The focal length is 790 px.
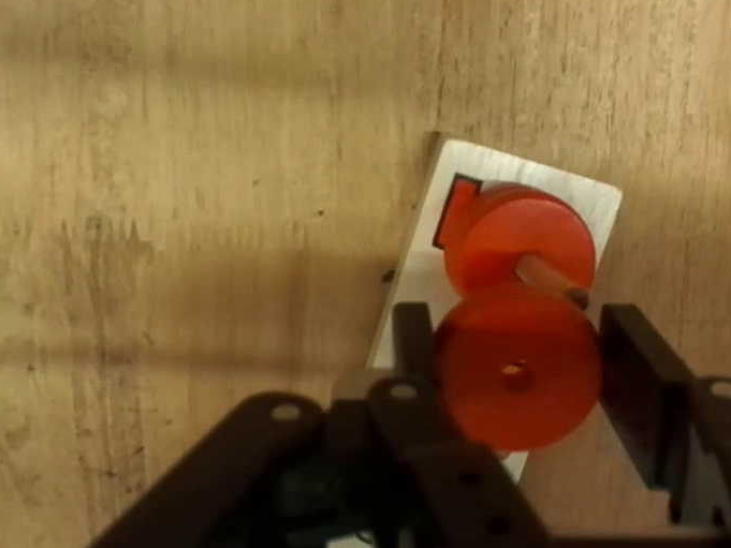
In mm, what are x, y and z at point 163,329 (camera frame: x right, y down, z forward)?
(-59, 16, 231)

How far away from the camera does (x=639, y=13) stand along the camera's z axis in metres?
0.22

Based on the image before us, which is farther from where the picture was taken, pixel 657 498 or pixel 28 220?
pixel 657 498

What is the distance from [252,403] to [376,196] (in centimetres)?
11.4

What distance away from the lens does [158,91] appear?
213 mm

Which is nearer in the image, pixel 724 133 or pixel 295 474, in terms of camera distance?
pixel 295 474

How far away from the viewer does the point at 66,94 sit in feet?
0.69

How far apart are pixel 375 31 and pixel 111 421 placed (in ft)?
0.45

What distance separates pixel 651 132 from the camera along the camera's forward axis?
226 mm

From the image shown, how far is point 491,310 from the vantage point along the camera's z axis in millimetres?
160

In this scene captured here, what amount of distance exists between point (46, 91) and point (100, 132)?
0.67 inches

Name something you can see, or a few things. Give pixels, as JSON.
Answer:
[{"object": "rod", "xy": [547, 275]}]

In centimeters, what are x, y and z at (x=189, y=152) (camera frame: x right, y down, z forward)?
(-4.9, -3.4, 21.8)

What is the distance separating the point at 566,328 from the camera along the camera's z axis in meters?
0.16

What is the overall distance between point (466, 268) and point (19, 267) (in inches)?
4.92

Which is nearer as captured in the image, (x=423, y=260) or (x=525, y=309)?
(x=525, y=309)

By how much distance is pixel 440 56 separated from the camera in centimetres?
21.6

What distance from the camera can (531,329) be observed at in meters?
0.16
